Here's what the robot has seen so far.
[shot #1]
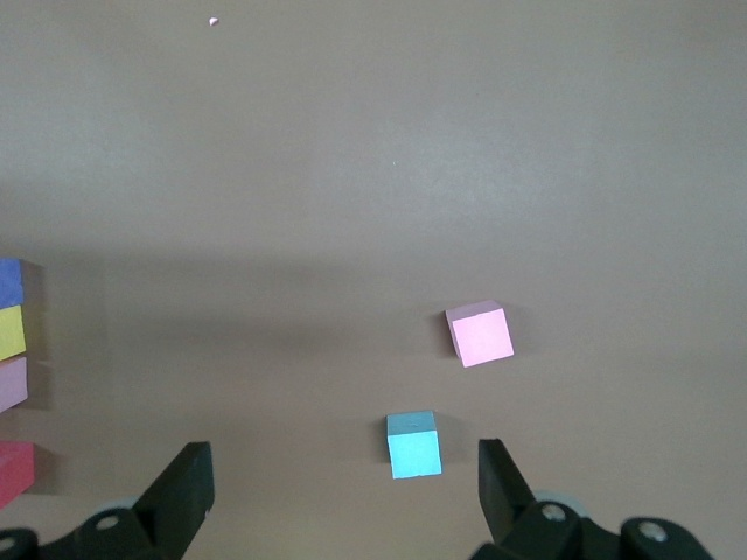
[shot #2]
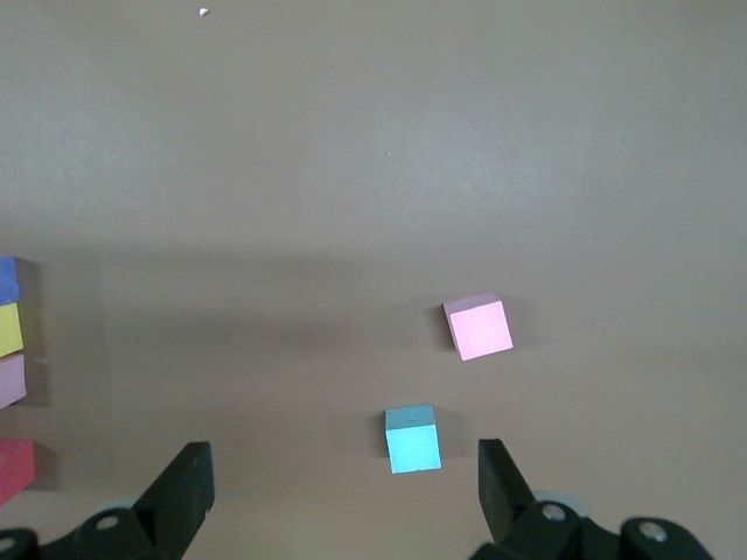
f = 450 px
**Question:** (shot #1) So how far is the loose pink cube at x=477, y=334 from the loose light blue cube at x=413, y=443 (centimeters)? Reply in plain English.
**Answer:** Just about 16.0 centimetres.

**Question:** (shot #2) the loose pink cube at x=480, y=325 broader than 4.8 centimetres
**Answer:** Yes.

